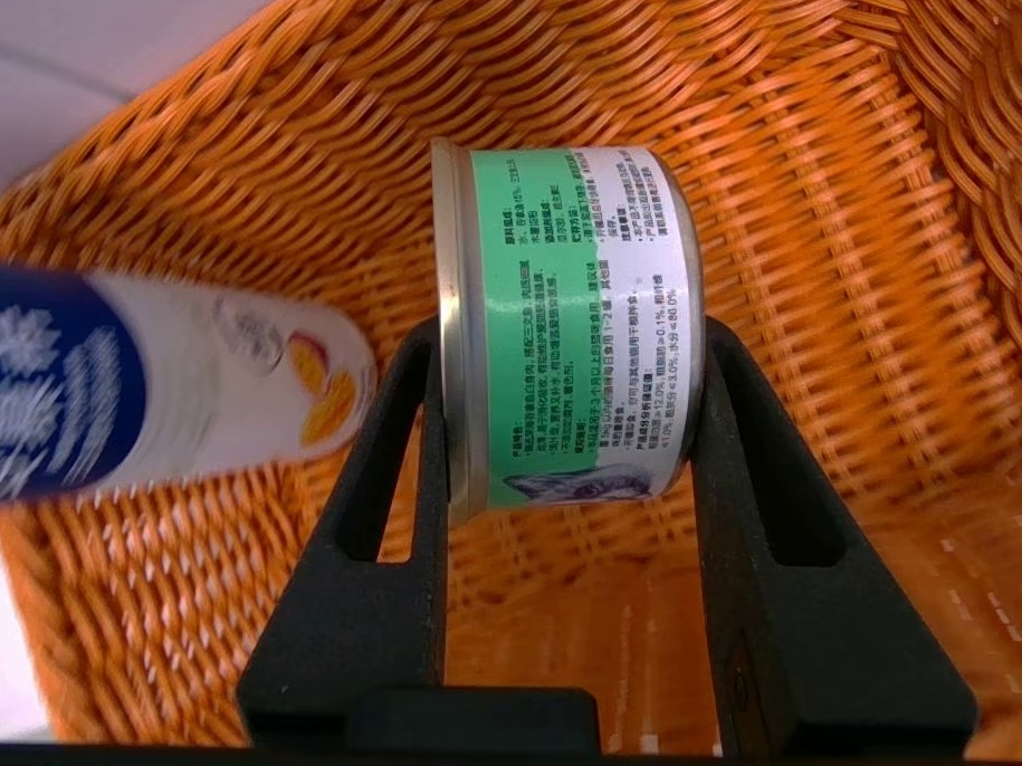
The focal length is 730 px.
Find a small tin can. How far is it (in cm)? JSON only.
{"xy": [564, 231], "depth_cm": 9.6}
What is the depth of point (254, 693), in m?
0.060
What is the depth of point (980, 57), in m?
0.171
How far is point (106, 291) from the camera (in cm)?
15.4
